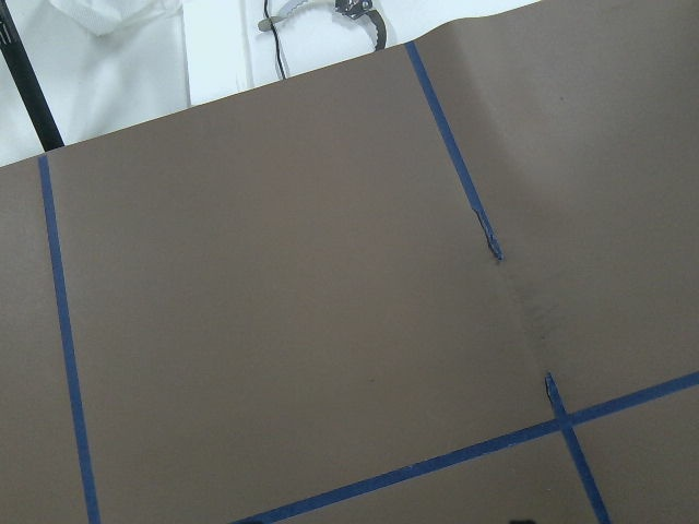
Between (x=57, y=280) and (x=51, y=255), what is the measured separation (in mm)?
26

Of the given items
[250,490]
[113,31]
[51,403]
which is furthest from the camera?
[113,31]

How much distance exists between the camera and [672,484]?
1.334 ft

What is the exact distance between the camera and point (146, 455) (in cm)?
44.2

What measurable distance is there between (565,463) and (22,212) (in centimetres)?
56.2

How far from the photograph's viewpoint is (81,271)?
0.49 m

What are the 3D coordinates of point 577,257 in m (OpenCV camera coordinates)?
(0.206, -0.007, 0.462)

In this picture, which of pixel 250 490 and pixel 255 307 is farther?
pixel 255 307

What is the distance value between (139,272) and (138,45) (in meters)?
0.36

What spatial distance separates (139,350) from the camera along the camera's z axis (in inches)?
18.42

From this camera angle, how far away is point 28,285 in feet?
1.61

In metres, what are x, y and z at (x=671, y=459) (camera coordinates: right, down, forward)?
(0.262, 0.158, 0.412)

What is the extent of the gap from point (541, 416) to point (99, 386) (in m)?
0.39

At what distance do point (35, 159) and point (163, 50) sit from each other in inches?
9.35

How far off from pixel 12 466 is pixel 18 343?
11.0cm

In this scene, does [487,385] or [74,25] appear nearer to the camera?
[487,385]

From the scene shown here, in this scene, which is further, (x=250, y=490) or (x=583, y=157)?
(x=583, y=157)

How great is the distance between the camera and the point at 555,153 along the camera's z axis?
1.608 ft

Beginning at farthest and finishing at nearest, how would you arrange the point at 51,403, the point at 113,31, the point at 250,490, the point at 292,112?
the point at 113,31 > the point at 292,112 > the point at 51,403 > the point at 250,490

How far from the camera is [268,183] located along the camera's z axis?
504 millimetres

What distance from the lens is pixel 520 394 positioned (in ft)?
1.42

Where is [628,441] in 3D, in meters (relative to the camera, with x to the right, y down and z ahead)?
(0.230, 0.146, 0.418)

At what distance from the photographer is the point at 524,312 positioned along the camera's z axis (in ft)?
1.48
